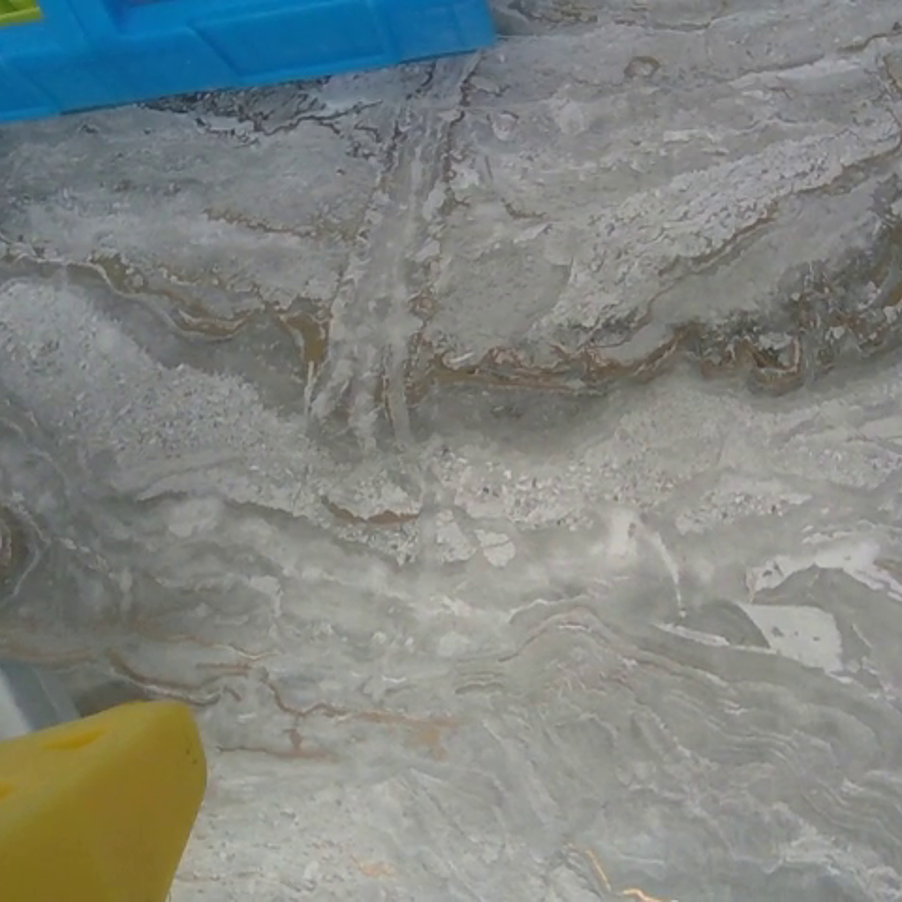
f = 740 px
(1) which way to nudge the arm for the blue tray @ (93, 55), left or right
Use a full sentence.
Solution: To grasp the blue tray @ (93, 55), the jaws have to slide left.
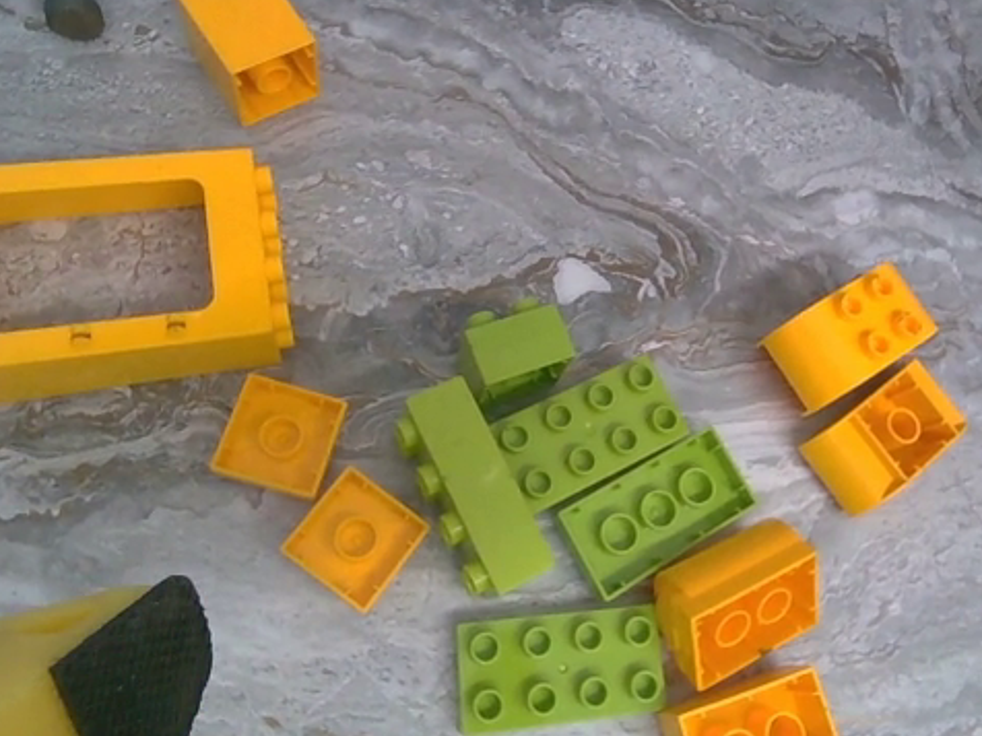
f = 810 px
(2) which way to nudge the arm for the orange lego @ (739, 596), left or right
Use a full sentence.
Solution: To grasp the orange lego @ (739, 596), the jaws have to slide right.
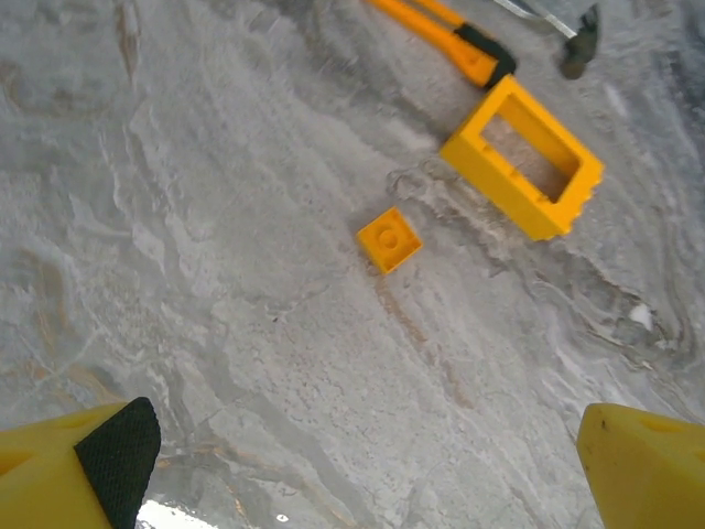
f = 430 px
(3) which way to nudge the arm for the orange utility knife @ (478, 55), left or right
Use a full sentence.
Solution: To grasp the orange utility knife @ (478, 55), the jaws have to slide right.
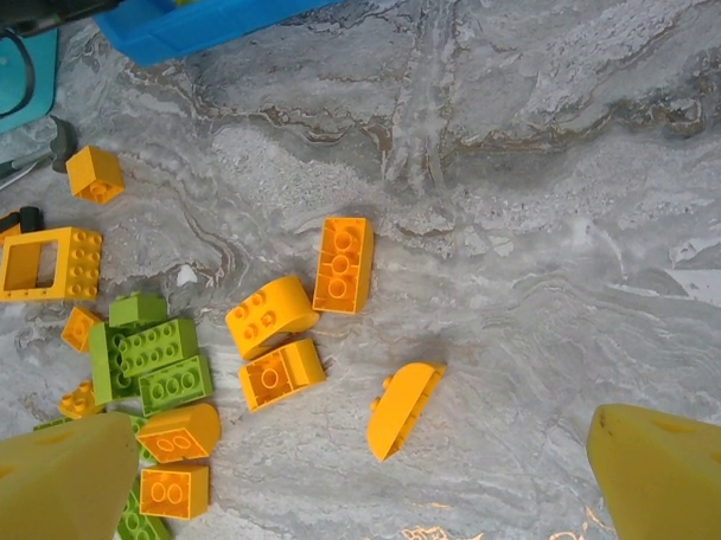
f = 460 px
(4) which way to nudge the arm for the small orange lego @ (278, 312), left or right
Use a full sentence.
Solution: To grasp the small orange lego @ (278, 312), the jaws have to slide left.
